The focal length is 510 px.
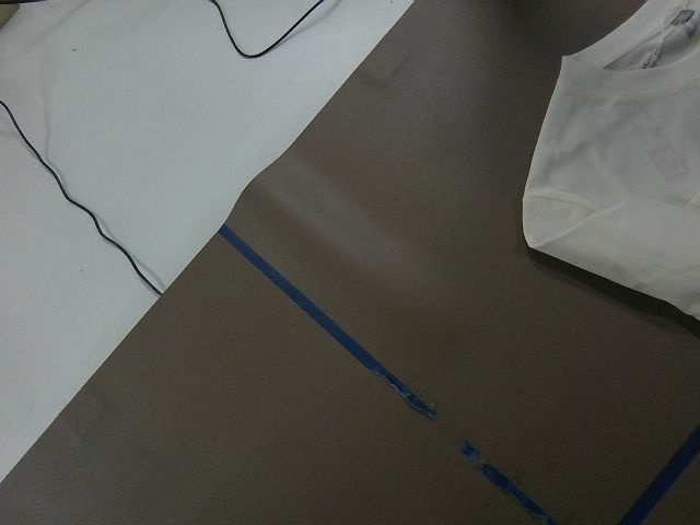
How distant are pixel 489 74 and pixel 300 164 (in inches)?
7.37

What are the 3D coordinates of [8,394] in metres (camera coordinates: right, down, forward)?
(-0.416, 0.157, 0.615)

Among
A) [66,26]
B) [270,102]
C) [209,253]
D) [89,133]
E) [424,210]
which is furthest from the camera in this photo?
[66,26]

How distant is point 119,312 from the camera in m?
0.60

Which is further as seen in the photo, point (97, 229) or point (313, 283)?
point (97, 229)

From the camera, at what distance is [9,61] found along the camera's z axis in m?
0.76

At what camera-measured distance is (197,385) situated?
0.45 m

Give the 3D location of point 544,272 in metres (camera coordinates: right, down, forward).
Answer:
(0.152, 0.006, 0.400)

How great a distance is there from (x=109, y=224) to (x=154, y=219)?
65mm

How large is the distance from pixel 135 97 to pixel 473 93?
465mm

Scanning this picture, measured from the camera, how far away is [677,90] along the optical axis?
407mm

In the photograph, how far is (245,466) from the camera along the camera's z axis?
421 mm

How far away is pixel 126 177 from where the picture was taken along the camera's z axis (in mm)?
652

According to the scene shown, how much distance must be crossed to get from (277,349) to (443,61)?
299 mm

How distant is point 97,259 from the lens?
63.1cm

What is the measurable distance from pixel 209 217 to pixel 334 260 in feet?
0.75

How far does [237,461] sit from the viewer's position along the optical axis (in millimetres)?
424

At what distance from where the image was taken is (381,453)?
0.40 m

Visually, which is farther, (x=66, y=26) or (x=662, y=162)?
(x=66, y=26)

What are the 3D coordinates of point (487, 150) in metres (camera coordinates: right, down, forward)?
(0.117, -0.098, 0.435)

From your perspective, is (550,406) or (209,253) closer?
(550,406)

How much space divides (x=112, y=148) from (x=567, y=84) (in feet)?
1.81

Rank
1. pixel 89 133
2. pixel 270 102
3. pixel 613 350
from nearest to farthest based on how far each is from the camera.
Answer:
pixel 613 350 < pixel 270 102 < pixel 89 133
